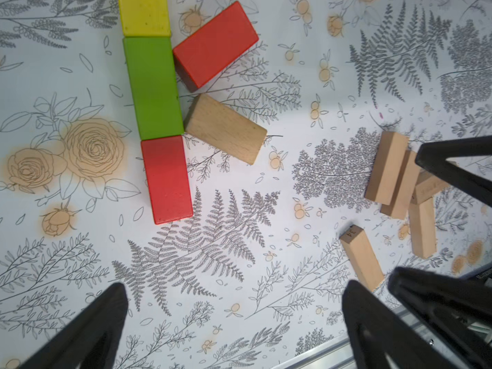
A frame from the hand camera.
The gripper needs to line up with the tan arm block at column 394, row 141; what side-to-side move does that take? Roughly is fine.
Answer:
Right by 177mm.
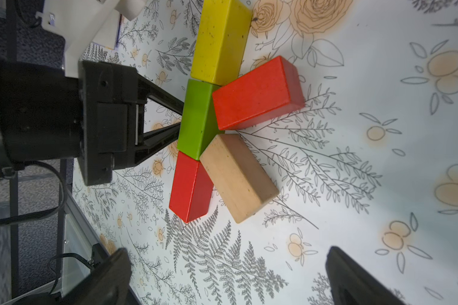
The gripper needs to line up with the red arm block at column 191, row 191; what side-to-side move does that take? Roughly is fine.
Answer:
Left by 31mm.
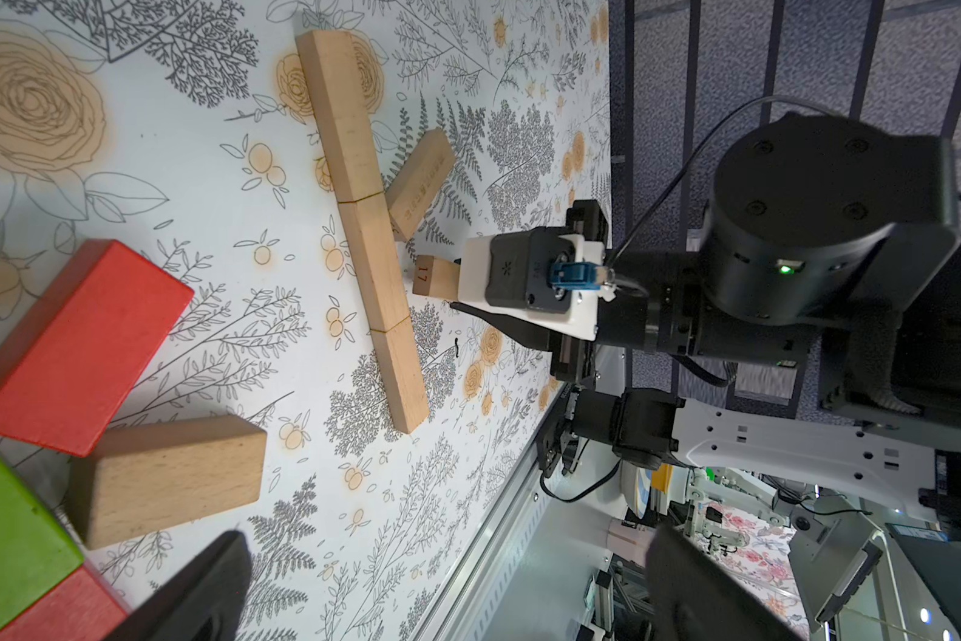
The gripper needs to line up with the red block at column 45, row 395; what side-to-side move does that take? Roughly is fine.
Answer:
Left by 115mm.
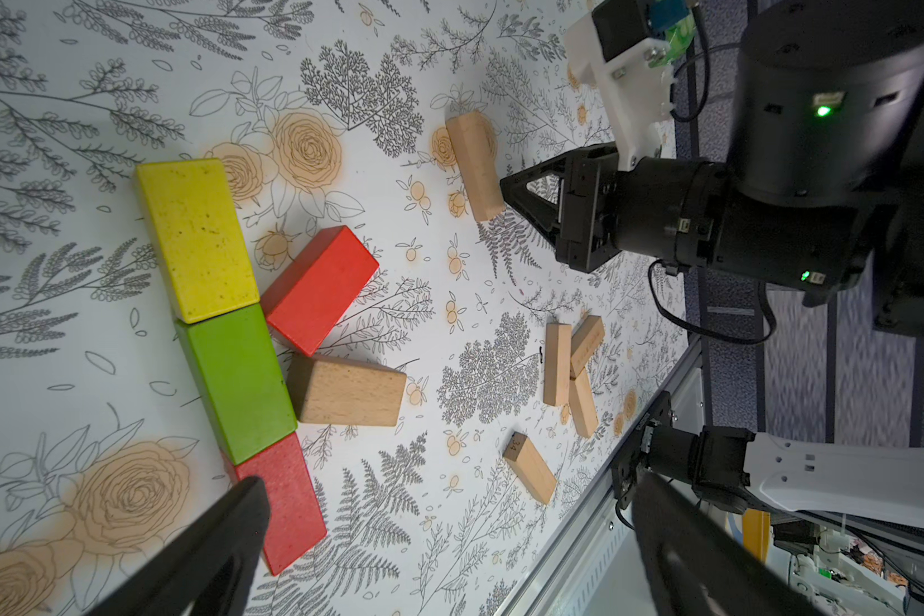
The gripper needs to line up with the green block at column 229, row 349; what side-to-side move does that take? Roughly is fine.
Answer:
Left by 91mm.
